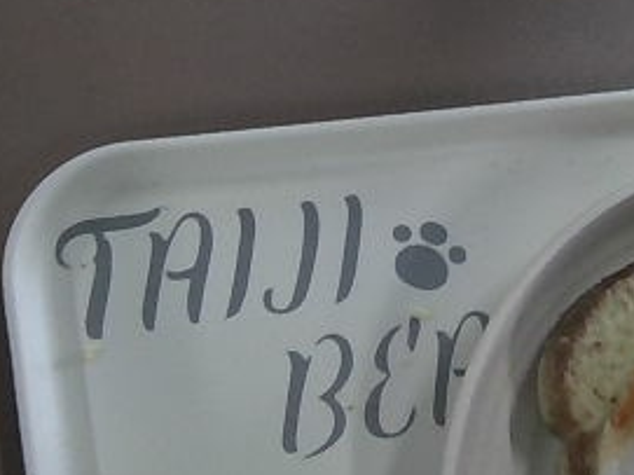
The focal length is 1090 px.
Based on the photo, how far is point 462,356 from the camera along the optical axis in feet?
0.960

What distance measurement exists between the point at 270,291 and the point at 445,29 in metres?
0.093

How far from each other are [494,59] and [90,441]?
0.502 feet

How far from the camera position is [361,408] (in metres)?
0.286

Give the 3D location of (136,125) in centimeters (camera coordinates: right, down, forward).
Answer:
(-4.8, -3.0, 29.5)

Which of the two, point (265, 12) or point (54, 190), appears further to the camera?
point (265, 12)

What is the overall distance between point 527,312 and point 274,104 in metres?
0.089

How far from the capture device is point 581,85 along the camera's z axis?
31.5 centimetres

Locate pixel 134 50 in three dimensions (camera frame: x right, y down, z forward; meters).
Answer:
(-0.049, -0.051, 0.299)

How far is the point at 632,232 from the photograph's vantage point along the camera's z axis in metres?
0.295

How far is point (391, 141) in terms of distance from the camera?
0.299m

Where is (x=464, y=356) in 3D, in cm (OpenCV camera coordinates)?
(4.0, 3.2, 29.3)

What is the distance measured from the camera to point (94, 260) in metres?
0.285

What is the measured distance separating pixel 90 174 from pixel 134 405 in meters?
0.060

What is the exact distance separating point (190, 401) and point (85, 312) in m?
0.035

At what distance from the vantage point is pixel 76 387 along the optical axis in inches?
10.89

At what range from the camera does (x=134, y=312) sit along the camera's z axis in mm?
283

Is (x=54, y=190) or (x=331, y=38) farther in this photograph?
(x=331, y=38)

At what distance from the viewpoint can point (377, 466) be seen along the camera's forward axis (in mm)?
283

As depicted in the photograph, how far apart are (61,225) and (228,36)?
0.070 m

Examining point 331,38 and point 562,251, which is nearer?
point 562,251
